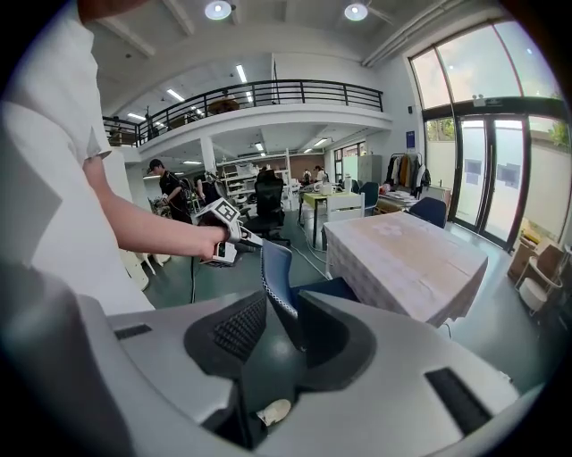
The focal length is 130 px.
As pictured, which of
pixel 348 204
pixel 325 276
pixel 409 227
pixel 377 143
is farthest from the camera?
pixel 377 143

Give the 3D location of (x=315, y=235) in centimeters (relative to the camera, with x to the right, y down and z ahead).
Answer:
(42.2, 11.4, 187.3)

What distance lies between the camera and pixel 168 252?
0.230m

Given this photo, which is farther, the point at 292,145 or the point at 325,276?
the point at 292,145

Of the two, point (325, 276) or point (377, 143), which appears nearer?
point (325, 276)

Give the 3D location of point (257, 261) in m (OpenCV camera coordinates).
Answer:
(-0.372, 0.477, 1.796)

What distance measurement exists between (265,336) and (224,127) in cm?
402.5

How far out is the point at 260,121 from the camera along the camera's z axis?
9.152ft

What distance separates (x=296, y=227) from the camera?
2.755m

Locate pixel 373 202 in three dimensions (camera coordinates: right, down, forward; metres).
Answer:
(1.547, -0.440, 2.114)

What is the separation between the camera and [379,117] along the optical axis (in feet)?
9.060

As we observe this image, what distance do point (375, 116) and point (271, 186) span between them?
3836 mm

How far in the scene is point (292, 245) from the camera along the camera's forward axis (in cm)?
209.9

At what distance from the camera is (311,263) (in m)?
1.635

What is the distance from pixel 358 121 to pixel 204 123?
4096 mm

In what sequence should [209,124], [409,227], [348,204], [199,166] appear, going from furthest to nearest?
[199,166], [209,124], [348,204], [409,227]

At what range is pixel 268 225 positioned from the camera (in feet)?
5.877

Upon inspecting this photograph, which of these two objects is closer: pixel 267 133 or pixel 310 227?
pixel 310 227

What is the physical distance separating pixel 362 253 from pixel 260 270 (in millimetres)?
1355

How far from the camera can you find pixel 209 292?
4.326 feet

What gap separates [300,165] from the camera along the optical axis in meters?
5.306

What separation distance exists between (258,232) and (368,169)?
173.98 inches

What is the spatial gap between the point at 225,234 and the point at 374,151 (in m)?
5.662
